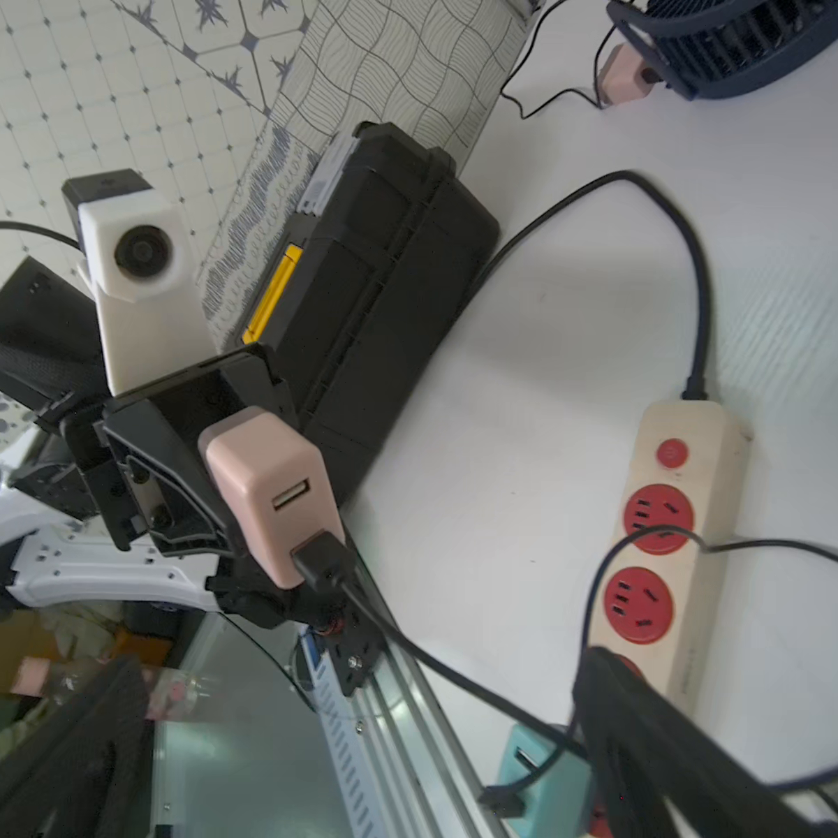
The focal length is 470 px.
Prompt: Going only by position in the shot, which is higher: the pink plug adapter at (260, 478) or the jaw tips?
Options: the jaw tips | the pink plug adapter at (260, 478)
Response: the pink plug adapter at (260, 478)

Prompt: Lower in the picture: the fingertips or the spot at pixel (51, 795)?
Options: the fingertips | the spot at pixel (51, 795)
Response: the spot at pixel (51, 795)

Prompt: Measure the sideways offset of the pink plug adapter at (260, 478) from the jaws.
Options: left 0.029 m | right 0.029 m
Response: left 0.029 m

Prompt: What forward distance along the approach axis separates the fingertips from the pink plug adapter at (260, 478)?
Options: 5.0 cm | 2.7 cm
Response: 5.0 cm

